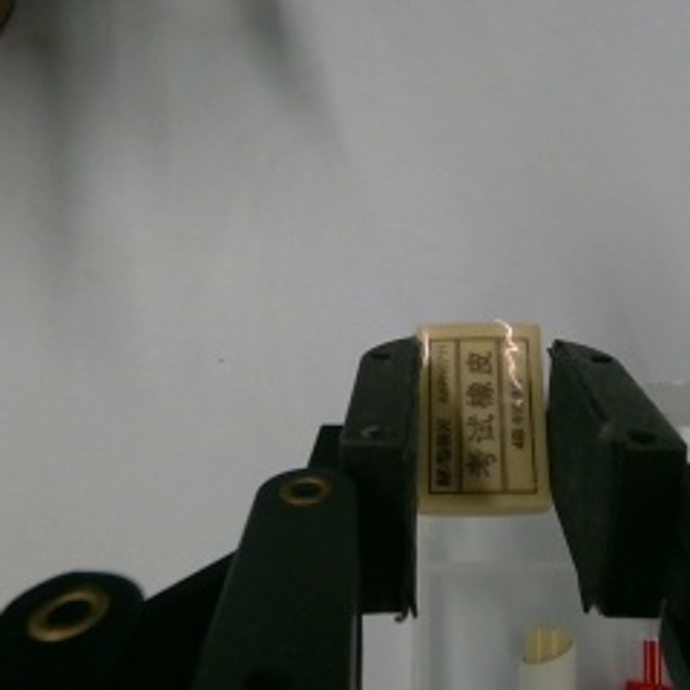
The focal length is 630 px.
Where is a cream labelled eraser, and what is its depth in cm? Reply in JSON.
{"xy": [484, 458], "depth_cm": 8.5}
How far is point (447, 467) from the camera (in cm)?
8.6
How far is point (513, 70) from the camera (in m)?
0.22
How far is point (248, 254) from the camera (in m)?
0.20
